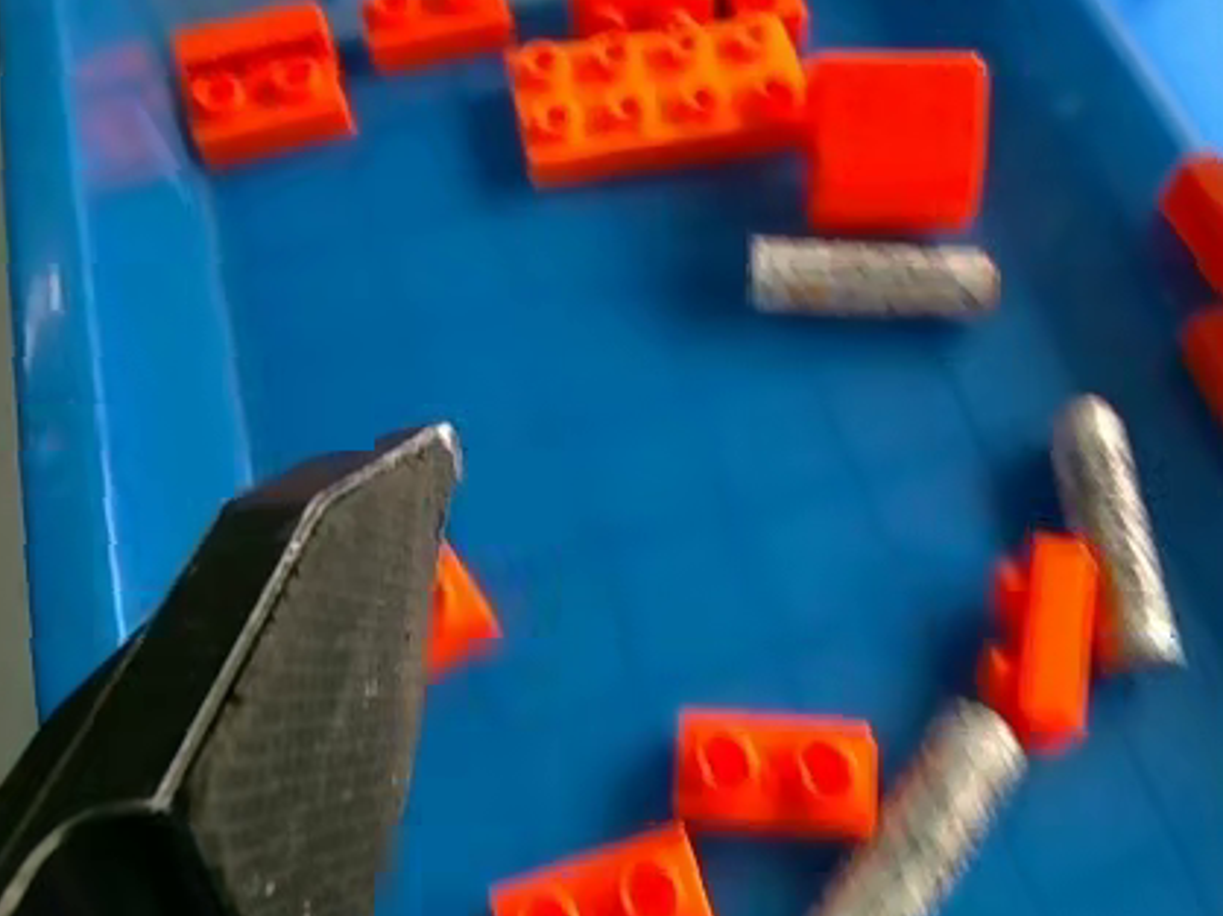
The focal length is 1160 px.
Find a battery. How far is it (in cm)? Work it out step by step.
Location: (882, 902)
Endpoints: (877, 833), (954, 880)
Apparent span = √((954 - 877)² + (880 - 833)²) = 90 px
Physical span ≈ 1.2 cm
Depth = focal length × physical span / apparent span = 1160 × 1.2 / 90 = 15.5 cm
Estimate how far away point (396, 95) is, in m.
0.24
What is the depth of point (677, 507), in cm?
20.1
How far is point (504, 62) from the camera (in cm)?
24.8
